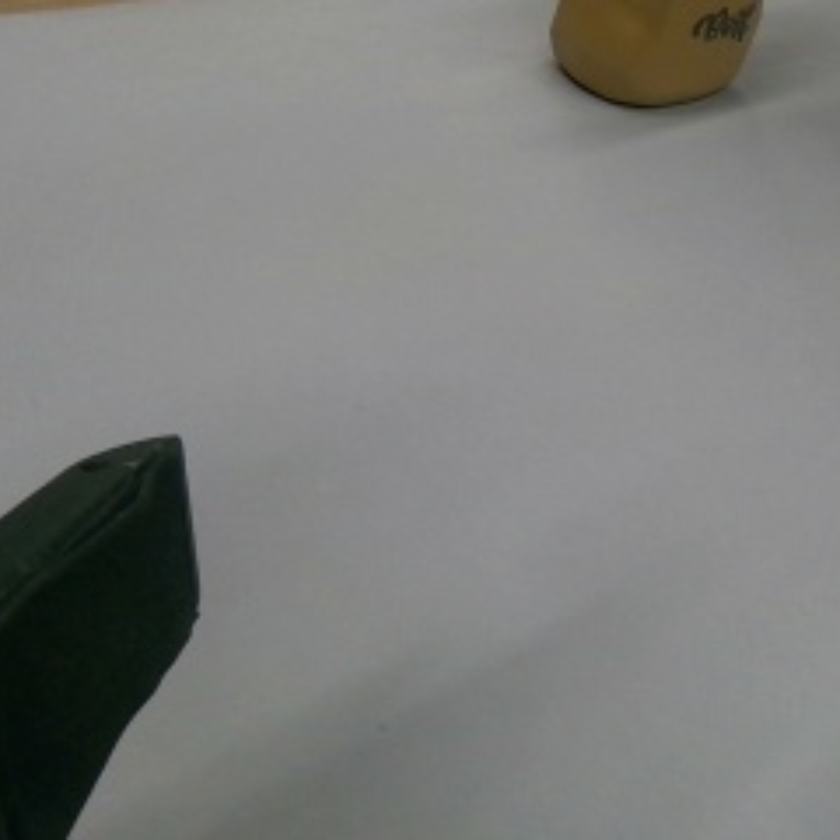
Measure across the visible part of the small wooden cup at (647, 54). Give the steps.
Real span ≈ 7.9 cm
Edge pixels: (554, 54), (747, 54)
Span in pixels = 747 - 554 = 193 px
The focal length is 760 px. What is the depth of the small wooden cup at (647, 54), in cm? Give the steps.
Distance = focal length × real span / span in pixels = 760 × 7.9 / 193 = 31.1 cm
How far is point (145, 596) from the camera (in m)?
0.078
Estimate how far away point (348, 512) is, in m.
0.159
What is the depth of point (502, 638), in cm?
14.2
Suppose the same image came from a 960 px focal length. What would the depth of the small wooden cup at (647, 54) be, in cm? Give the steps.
Distance = focal length × real span / span in pixels = 960 × 7.9 / 193 = 39.3 cm
